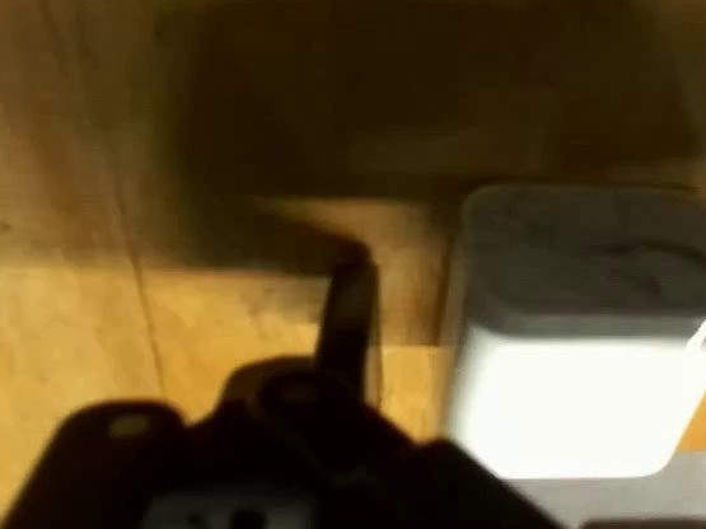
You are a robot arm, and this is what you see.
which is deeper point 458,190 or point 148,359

Point 148,359

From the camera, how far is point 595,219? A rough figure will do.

14 centimeters

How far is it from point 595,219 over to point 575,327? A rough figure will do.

2 centimeters

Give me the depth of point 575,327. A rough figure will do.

13 centimeters

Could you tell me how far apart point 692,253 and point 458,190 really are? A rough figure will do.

4 centimeters

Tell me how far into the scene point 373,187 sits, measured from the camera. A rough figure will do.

15 centimeters

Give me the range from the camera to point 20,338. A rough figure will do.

17 centimeters

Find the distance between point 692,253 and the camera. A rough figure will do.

14 centimeters

